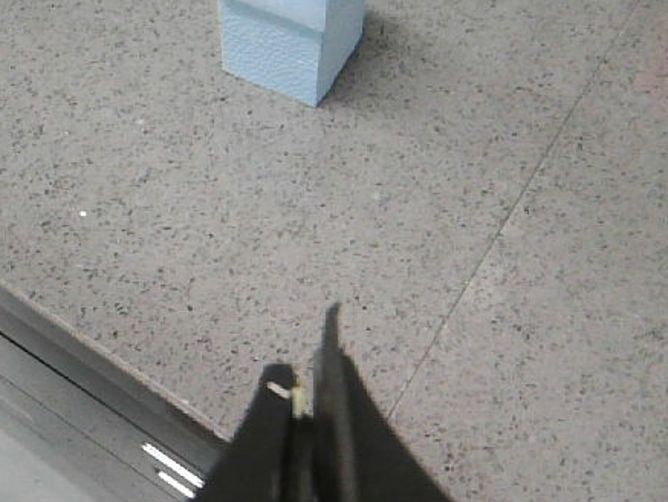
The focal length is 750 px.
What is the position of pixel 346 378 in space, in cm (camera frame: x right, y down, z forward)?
(0.2, 1.8, 10.6)

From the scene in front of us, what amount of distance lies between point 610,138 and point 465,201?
94 millimetres

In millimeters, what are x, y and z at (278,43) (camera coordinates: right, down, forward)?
(-28, -107, 382)

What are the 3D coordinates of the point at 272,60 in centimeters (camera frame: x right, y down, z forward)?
(-3.2, -10.1, 39.5)

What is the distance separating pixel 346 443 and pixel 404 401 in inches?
9.85

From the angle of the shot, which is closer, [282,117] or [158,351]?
[158,351]

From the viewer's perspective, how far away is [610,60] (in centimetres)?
44.6

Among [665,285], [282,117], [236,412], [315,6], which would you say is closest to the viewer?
[236,412]

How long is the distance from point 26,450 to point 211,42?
0.99 metres

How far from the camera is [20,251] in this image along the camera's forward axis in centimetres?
35.5

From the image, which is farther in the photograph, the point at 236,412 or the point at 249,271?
the point at 249,271

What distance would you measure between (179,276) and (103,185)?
6.7 cm

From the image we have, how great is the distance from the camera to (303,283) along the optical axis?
0.36m

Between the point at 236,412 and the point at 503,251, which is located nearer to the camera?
the point at 236,412

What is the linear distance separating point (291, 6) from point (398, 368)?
0.18 metres

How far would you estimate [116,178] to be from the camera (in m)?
0.38

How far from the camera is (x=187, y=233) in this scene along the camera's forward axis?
0.37 metres

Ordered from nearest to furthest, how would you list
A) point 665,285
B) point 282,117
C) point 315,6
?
point 315,6 < point 665,285 < point 282,117

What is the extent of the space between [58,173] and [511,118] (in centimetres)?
24.4

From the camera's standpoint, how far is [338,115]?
1.350ft

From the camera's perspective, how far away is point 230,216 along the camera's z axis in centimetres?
37.4

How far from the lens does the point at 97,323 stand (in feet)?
1.11

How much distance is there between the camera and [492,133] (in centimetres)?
41.3
